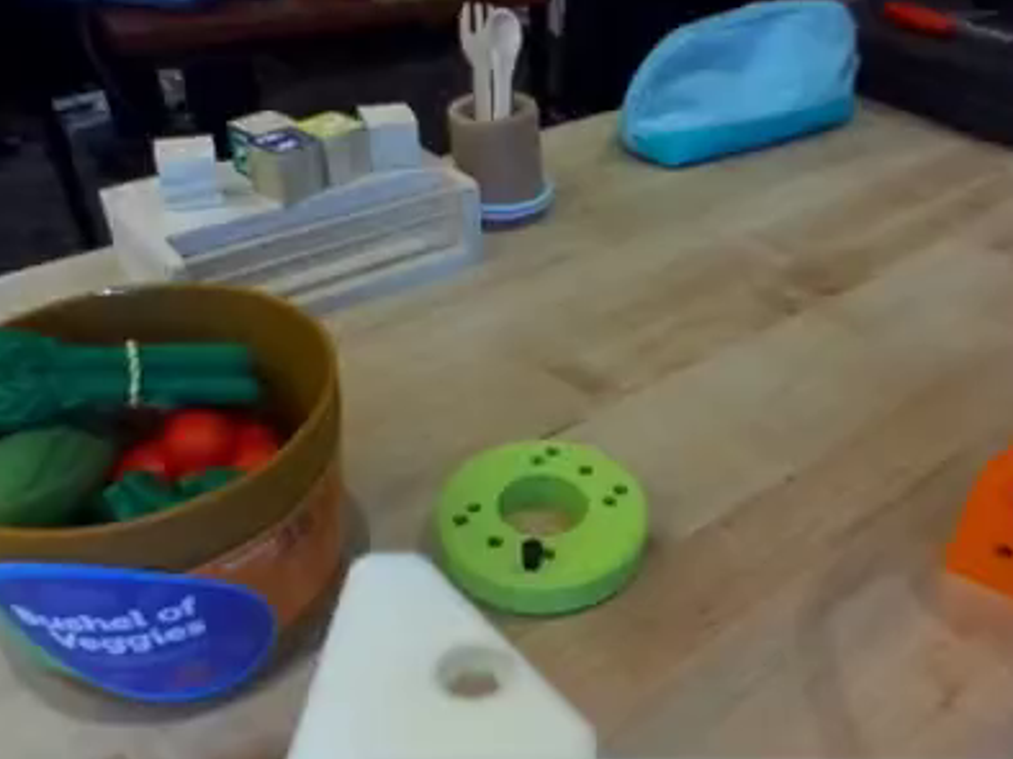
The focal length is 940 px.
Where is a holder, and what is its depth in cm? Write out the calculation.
Location: (497, 145)
Edges: (456, 164), (540, 149)
Apparent size = sqrt((540 - 456)^2 + (164 - 149)^2) = 85 px
Actual size: about 5.5 cm
Distance = focal length * actual size / apparent size = 940 * 5.5 / 85 = 60.8 cm
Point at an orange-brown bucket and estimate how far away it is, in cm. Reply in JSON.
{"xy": [152, 600], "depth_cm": 28.0}
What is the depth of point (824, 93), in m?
0.752
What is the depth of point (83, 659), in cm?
29.7
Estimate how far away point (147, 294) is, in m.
0.358
